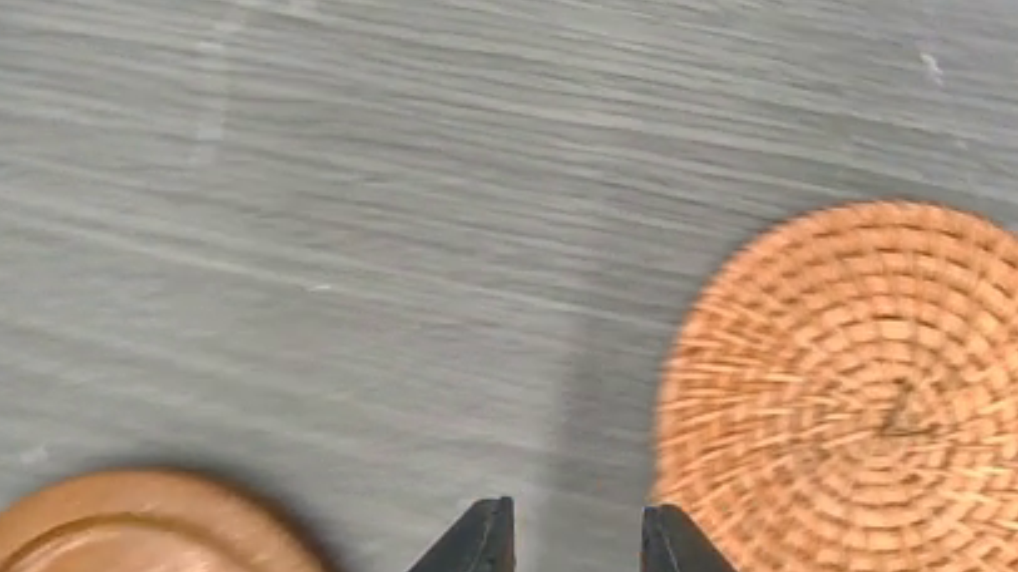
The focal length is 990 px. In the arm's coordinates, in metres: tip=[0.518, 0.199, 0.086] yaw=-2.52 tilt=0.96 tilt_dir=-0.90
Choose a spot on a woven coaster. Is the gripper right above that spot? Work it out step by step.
Woven coaster: at (888, 402)
Spot straight below the gripper: (604, 509)
Error right in the image ≈ 0.061 m
Error up in the image ≈ 0.023 m
Image right, in the arm's axes = (cos(yaw), sin(yaw)) = (cos(-2.52), sin(-2.52)) = (-0.813, -0.582)
Image up, in the arm's axes = (-sin(yaw), cos(yaw)) = (0.582, -0.813)
Move = error right × image right + error up × image up = 0.061 × (-0.813, -0.582) + 0.023 × (0.582, -0.813) = (-0.036, -0.054) m
New position = tip + move = (0.518, 0.199) + (-0.036, -0.054) = (0.482, 0.145) m
Distance to move = √((-0.036)² + (-0.054)²) = 0.065 m
Lined up (within 0.02 m)? 0.065 ≥ 0.02, so no
